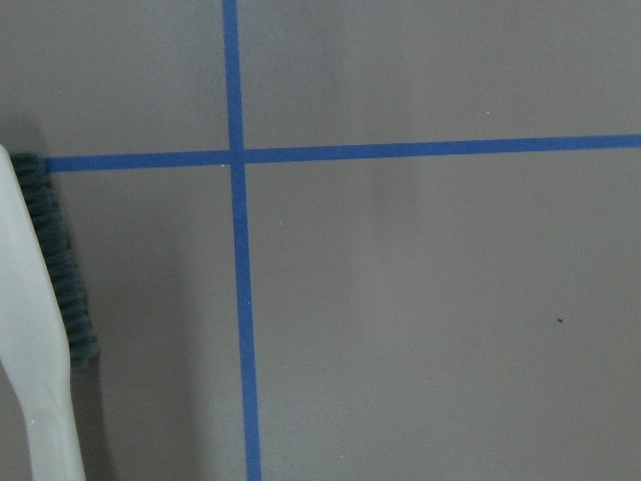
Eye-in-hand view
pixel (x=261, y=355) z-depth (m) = 0.324
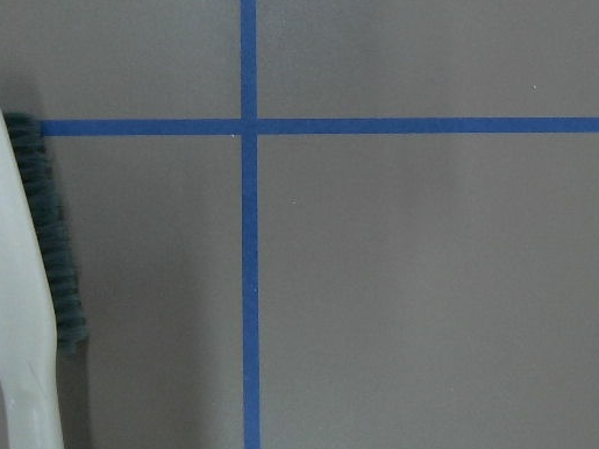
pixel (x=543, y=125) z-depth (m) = 0.345
